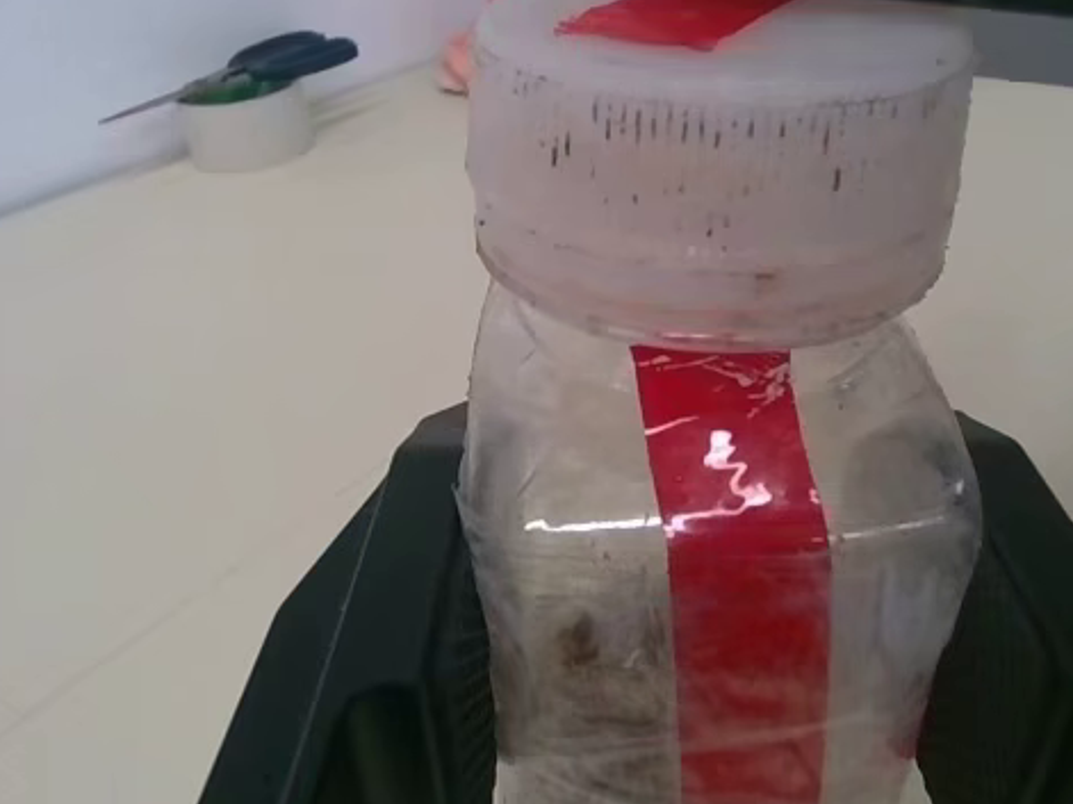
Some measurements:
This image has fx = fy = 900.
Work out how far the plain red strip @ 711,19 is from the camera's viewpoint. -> 0.065 meters
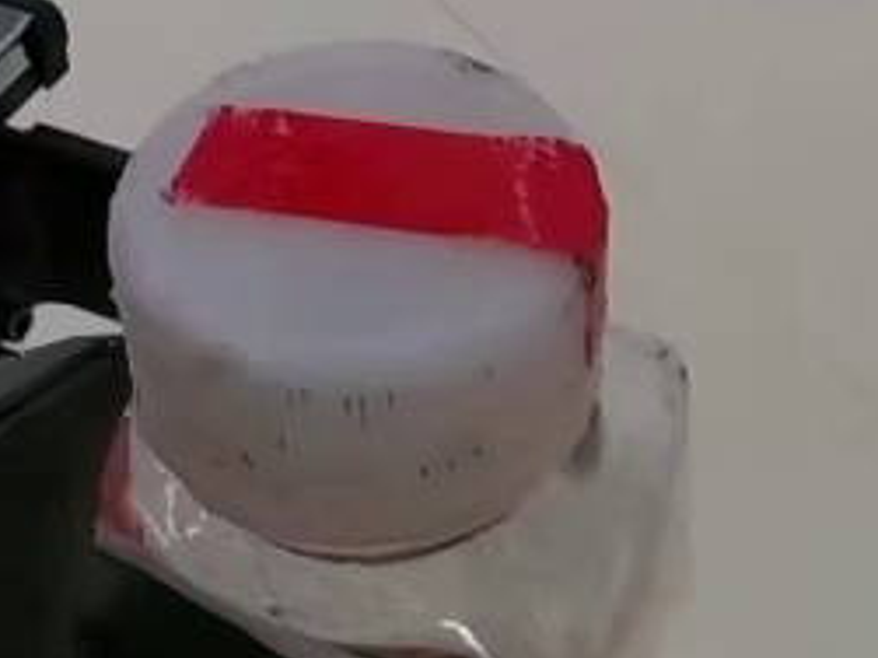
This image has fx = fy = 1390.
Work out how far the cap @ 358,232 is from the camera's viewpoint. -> 0.104 meters
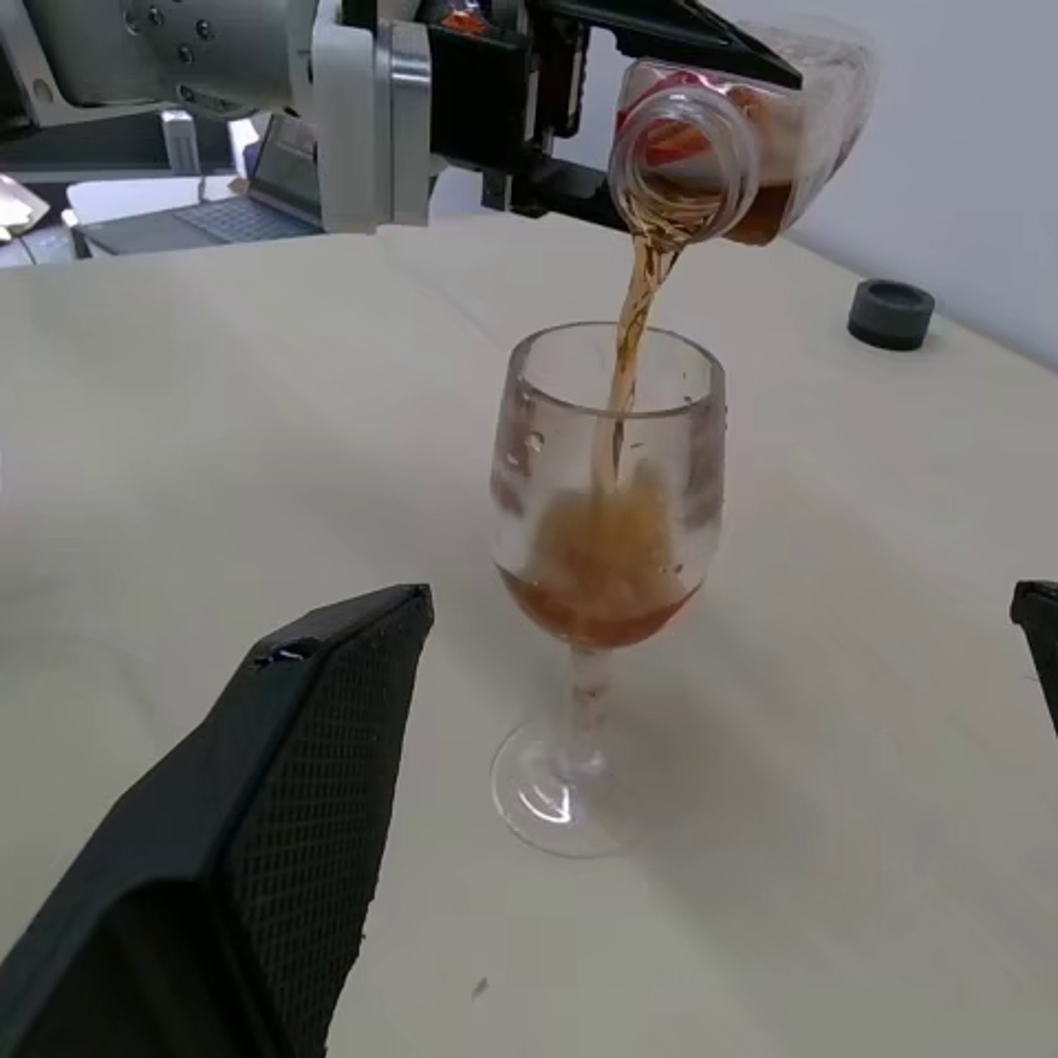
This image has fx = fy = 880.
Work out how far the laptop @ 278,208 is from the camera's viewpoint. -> 1.117 meters
